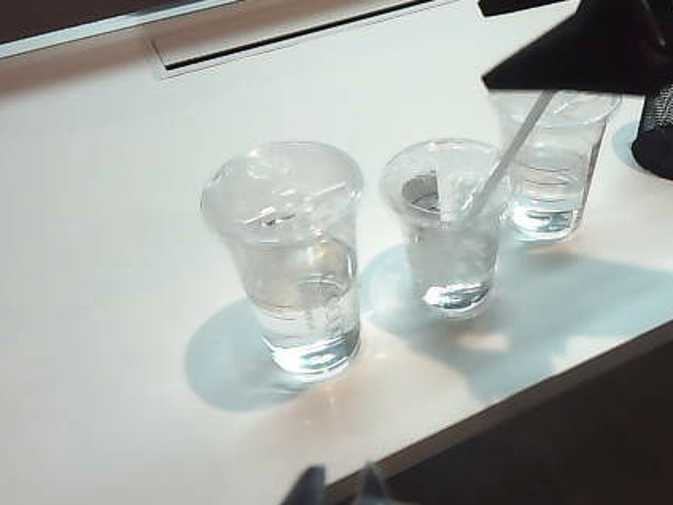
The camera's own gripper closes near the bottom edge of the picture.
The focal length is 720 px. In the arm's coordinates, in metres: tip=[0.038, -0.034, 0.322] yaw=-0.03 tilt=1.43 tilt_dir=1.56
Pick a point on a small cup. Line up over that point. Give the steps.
Small cup: pixel (433, 179)
Where the gripper would land: below the image
Gap right in the image ≈ 0.002 m
Gap up in the image ≈ 0.350 m
Image right, in the arm's axes = (cos(yaw), sin(yaw)) = (cos(-0.03), sin(-0.03)) = (1.000, -0.030)
Image up, in the arm's axes = (-sin(yaw), cos(yaw)) = (0.030, 1.000)
Move = gap right × image right + gap up × image up = 0.002 × (1.000, -0.030) + 0.350 × (0.030, 1.000) = (0.012, 0.350) m
Goal = tip + move = (0.038, -0.034) + (0.012, 0.350) = (0.050, 0.316) m
Length of the move = √(0.012² + 0.350²) = 0.350 m
Lined up to begin with (within 0.02 m)? 0.350 ≥ 0.02, so no
